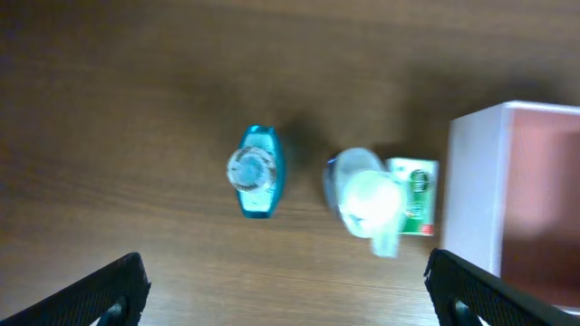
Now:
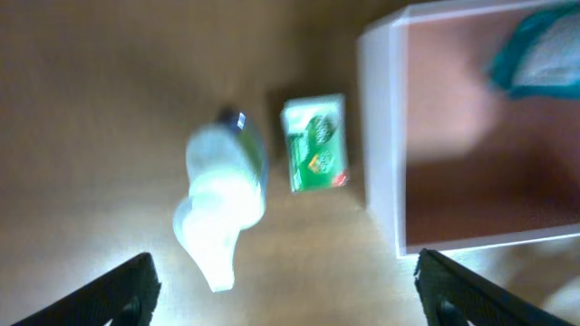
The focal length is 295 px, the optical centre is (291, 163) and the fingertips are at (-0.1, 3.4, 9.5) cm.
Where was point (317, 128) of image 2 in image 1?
[417, 179]
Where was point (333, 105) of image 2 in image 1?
[430, 166]
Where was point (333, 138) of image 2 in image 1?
[426, 192]
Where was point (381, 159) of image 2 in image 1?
[469, 223]
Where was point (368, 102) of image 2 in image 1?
[458, 173]
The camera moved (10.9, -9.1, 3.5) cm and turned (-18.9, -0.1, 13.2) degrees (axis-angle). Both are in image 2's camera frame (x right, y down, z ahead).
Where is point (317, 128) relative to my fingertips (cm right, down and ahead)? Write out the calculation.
Same point in image 1: (417, 179)
Lens distortion: small
With the camera's turn undone = (417, 179) rotated by (18.9, 0.1, -13.2) degrees = (413, 49)
Disparity in x = 413 − 317 = 96 px
Pixels from centre = 413 − 291 = 122 px
Depth = (focal length × move right − pixels from centre × move ahead) ÷ disparity = (295 × 10.9 − 122 × 3.5) ÷ 96 = (3215.5 − 427) ÷ 96 = 2788.5 ÷ 96 = 29.0 cm
Right of the camera = (x − centre x) × depth ÷ focal length = (317 − 291) × 29.0 ÷ 295 = 2.6 cm
Down from the camera = (y − centre y) × depth ÷ focal length = (128 − 163) × 29.0 ÷ 295 = -3.4 cm
Offset = (right, down, depth) − fingertips = (2.6, -3.4, 29.0) − (-0.1, 3.4, 9.5) = (2.7, -6.8, 19.5) cm
Between the fingers? no
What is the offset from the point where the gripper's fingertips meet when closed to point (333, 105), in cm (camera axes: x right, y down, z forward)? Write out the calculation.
Same point in image 1: (430, 166)
Lens distortion: small
With the camera's turn undone = (430, 166) rotated by (18.9, 0.1, -13.2) degrees = (426, 31)
Disparity in x = 426 − 333 = 93 px
Pixels from centre = 426 − 291 = 135 px
Depth = (focal length × move right − pixels from centre × move ahead) ÷ disparity = (295 × 10.9 − 135 × 3.5) ÷ 93 = (3215.5 − 472.5) ÷ 93 = 2743 ÷ 93 = 29.5 cm
Right of the camera = (x − centre x) × depth ÷ focal length = (333 − 291) × 29.5 ÷ 295 = 4.2 cm
Down from the camera = (y − centre y) × depth ÷ focal length = (105 − 163) × 29.5 ÷ 295 = -5.8 cm
Offset = (right, down, depth) − fingertips = (4.2, -5.8, 29.5) − (-0.1, 3.4, 9.5) = (4.3, -9.2, 20.0) cm
Between the fingers? no
